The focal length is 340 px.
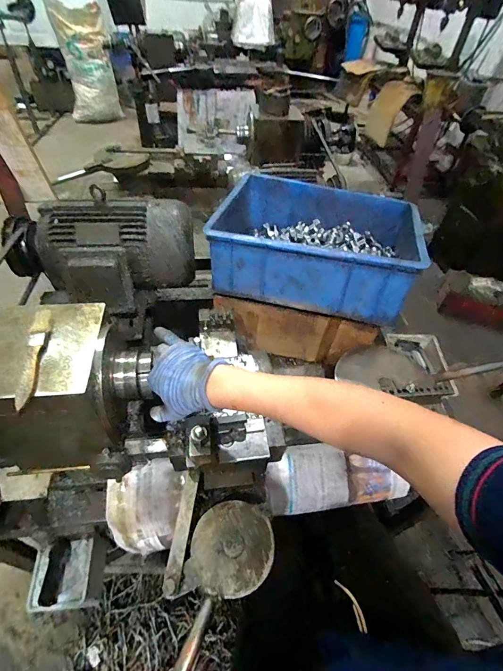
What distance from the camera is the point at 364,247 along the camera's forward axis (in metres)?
0.758

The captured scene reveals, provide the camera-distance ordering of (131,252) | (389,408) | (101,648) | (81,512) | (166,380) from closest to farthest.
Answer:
(389,408)
(166,380)
(81,512)
(131,252)
(101,648)

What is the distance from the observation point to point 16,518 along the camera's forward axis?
0.573 metres

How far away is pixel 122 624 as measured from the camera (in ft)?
3.194

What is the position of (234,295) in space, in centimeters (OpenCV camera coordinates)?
(-3.6, -8.4, 71.2)

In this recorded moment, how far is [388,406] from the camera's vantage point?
32.0cm

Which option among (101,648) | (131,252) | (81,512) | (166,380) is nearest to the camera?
(166,380)

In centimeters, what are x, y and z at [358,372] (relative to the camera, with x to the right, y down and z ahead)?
(20.3, 7.0, 64.5)

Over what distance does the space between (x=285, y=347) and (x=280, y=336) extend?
39mm

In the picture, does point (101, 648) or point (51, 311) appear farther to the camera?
point (101, 648)

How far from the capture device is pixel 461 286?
83.57 inches

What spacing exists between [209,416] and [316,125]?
1.202 m

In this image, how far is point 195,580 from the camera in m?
0.391

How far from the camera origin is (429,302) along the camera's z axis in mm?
2341

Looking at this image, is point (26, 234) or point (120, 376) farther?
point (26, 234)

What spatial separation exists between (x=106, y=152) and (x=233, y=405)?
1.209 meters

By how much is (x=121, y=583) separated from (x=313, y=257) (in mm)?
1138

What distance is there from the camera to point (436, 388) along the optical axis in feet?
2.030

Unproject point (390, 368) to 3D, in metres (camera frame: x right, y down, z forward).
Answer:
(0.271, 0.065, 0.662)

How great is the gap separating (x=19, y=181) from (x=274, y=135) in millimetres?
793

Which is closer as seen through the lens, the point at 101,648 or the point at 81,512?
the point at 81,512

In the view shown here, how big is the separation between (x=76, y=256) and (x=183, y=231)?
21.3cm

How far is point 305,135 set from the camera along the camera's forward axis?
1.247 metres
